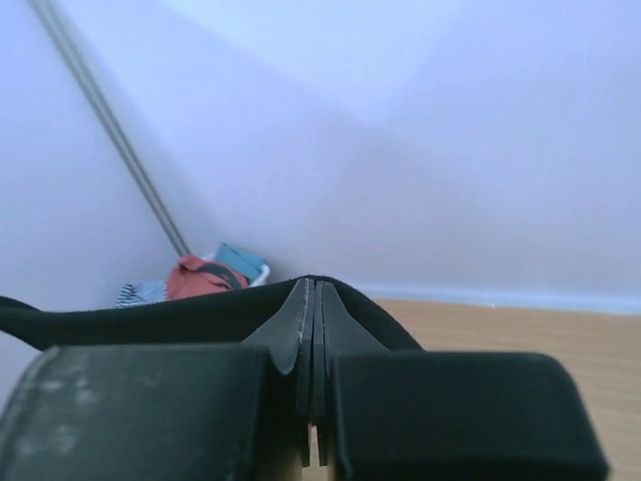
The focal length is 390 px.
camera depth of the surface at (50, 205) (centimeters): 81.7
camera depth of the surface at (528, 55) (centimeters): 54.7
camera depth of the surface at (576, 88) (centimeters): 54.8
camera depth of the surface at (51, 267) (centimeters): 81.9
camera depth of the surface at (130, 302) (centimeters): 89.9
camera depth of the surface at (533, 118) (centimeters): 59.1
